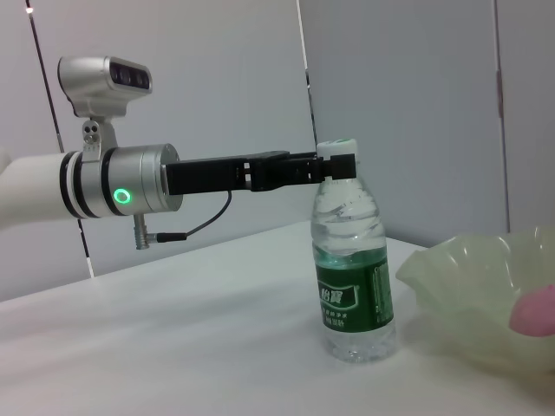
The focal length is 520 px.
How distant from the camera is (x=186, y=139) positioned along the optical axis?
82.2 cm

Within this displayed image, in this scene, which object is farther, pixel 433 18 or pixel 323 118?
pixel 323 118

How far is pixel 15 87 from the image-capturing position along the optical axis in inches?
28.41

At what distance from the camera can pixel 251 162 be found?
0.410m

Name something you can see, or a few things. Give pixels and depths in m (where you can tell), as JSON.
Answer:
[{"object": "pale green fruit plate", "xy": [459, 278], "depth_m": 0.492}, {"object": "pink peach", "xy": [534, 311], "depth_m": 0.384}, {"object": "clear bottle", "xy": [352, 269]}]

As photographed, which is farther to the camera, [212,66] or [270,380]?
[212,66]

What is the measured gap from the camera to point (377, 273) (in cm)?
41.1

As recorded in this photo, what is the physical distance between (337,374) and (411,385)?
0.192 feet

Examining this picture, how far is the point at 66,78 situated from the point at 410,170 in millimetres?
449

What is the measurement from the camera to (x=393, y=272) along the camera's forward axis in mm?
621

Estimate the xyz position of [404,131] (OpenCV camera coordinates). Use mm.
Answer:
(160, -103, 695)

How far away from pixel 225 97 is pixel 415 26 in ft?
1.064

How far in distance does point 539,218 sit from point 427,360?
0.220 meters

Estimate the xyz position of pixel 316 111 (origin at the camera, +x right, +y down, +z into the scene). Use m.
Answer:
(0.056, -0.166, 0.887)

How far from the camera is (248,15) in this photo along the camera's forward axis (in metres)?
0.830

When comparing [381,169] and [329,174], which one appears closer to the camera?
[329,174]

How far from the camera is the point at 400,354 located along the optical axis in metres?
0.434

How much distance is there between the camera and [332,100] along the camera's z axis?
83.2 cm
